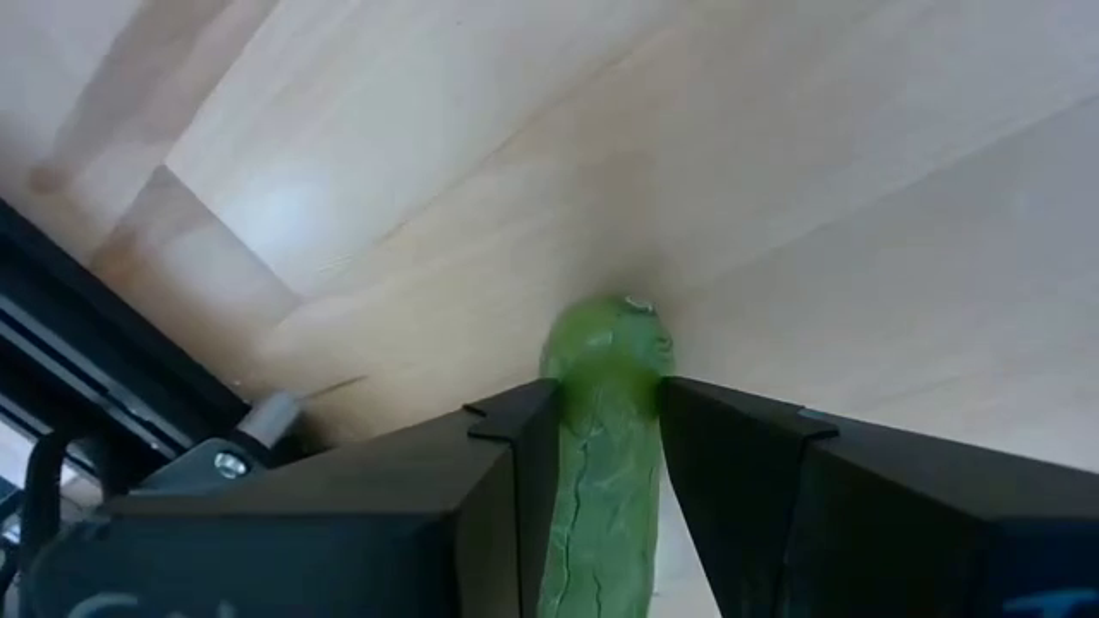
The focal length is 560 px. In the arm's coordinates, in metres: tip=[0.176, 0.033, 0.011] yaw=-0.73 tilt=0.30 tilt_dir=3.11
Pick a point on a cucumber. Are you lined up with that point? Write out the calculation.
Cucumber: at (608, 344)
Where the gripper would land: (606, 408)
Error right in the picture ≈ -0.002 m
Error up in the picture ≈ 0.011 m
Picture right, in the arm's axes = (cos(yaw), sin(yaw)) = (cos(-0.73), sin(-0.73)) = (0.745, -0.667)
Picture up, in the arm's axes = (-sin(yaw), cos(yaw)) = (0.667, 0.745)
Move = error right · picture right + error up · picture up = -0.002 · (0.745, -0.667) + 0.011 · (0.667, 0.745) = (0.006, 0.010) m
Target = tip + move = (0.176, 0.033) + (0.006, 0.010) = (0.182, 0.043) m
Length of the move = √(0.006² + 0.010²) = 0.012 m
Lined up (within 0.02 m)? 0.012 < 0.02, so yes
